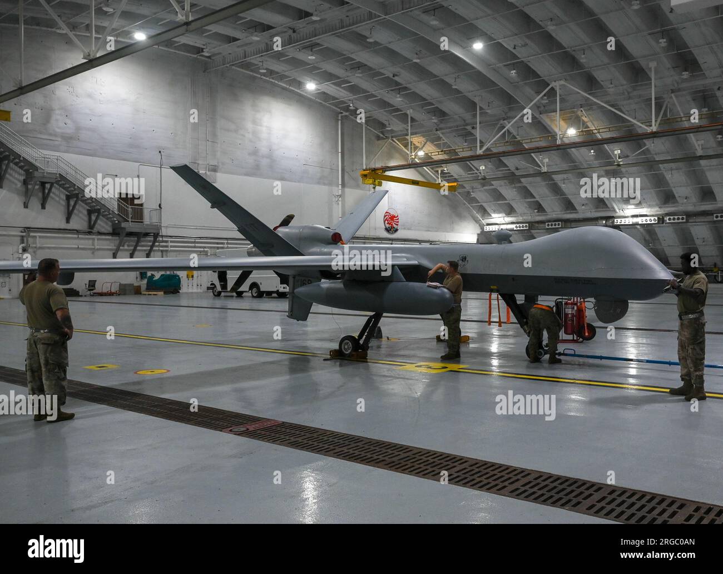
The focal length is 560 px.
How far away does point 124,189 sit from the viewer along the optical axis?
3097cm

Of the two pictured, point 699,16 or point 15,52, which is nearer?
point 699,16

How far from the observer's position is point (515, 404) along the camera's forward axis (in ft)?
22.5

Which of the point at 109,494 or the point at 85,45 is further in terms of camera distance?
the point at 85,45

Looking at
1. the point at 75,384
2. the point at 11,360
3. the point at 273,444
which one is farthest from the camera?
the point at 11,360

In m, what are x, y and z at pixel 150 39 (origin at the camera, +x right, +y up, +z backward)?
(-6.03, 7.08, -15.91)

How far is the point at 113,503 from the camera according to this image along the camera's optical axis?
398cm

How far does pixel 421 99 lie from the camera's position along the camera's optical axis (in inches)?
1371

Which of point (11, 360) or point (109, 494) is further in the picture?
point (11, 360)

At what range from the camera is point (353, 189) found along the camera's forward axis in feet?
136

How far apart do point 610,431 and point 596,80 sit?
2820cm

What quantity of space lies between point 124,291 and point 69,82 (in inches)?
454

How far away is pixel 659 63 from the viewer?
25.8 metres

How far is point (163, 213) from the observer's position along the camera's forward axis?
107ft

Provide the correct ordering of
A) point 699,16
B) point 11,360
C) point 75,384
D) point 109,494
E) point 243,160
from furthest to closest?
point 243,160 → point 699,16 → point 11,360 → point 75,384 → point 109,494

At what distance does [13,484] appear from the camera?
14.3ft

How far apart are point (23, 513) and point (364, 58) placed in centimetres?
2876

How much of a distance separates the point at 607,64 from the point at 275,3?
15645mm

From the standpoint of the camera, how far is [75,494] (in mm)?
4148

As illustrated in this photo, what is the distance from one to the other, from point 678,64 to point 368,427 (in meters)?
27.8

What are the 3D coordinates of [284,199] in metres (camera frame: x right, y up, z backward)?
(-5.11, 5.81, -36.88)

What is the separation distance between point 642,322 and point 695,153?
21.9 m

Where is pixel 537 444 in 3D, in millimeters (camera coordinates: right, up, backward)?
(1708, -1525, -5391)
